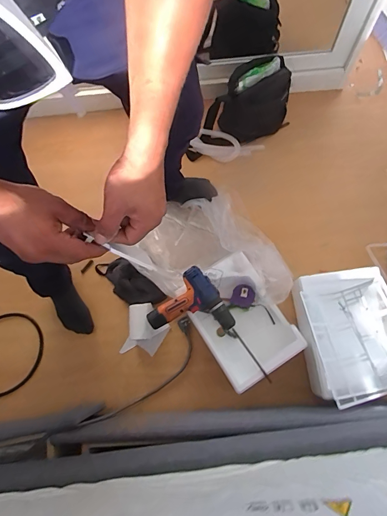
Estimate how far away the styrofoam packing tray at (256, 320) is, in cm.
99.4
